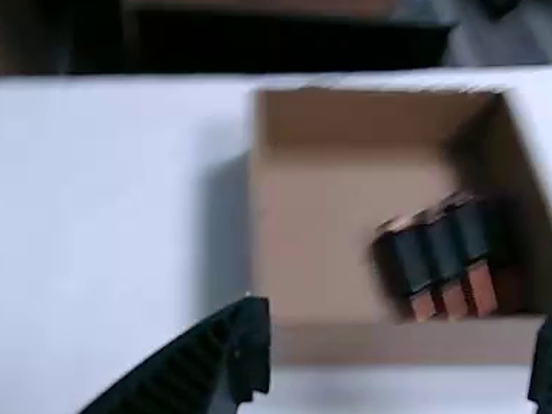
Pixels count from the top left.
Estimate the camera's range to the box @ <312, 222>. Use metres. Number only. 0.416
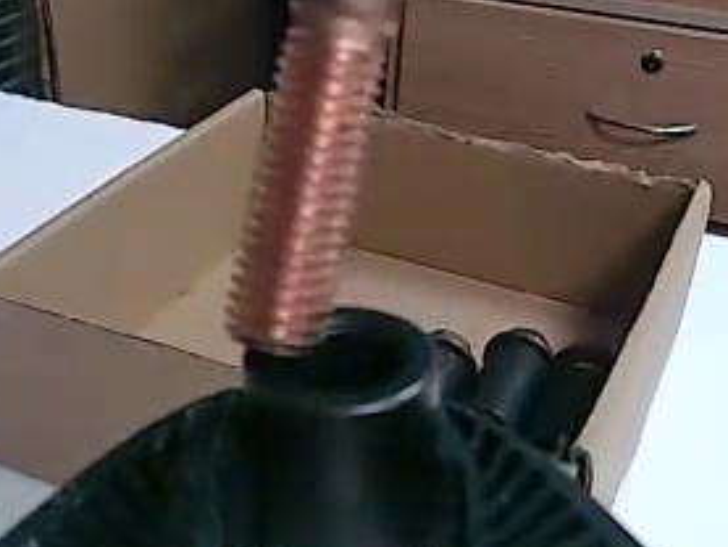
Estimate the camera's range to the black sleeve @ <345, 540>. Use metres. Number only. 0.127
